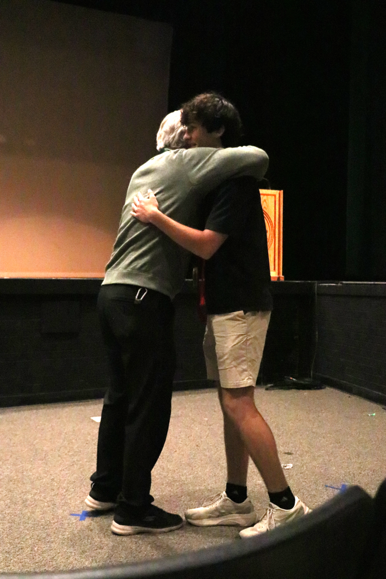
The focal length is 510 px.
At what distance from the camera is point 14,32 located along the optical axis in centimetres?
459

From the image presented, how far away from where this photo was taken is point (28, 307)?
9.62 feet

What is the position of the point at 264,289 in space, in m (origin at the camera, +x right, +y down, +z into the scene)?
(0.20, 0.00, 1.43)

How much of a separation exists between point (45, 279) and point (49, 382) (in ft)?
1.97

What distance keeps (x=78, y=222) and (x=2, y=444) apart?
304 cm

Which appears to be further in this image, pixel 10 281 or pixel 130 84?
pixel 130 84

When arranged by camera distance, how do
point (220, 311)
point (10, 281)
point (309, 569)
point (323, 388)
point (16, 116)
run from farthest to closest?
1. point (16, 116)
2. point (323, 388)
3. point (10, 281)
4. point (220, 311)
5. point (309, 569)

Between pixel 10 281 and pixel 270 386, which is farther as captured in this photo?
pixel 270 386

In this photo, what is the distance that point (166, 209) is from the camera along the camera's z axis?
142cm

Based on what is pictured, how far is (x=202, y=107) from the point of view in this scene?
1.40 m

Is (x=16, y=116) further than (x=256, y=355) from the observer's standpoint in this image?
Yes

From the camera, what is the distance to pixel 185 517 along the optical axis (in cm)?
154

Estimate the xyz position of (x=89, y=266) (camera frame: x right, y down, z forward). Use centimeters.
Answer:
(-101, -23, 499)

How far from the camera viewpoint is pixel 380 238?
3701 mm

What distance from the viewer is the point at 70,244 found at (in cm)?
493

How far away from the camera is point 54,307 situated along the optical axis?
2.98 metres

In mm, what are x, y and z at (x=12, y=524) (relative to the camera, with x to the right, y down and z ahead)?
(-524, 682, 1487)

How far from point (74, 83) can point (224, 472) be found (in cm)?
412

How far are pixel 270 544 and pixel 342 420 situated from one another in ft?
8.19

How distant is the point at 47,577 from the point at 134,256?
1.20 meters

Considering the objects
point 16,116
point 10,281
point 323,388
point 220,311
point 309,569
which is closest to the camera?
point 309,569

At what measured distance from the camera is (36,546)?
1367 millimetres

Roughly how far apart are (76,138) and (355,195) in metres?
2.66
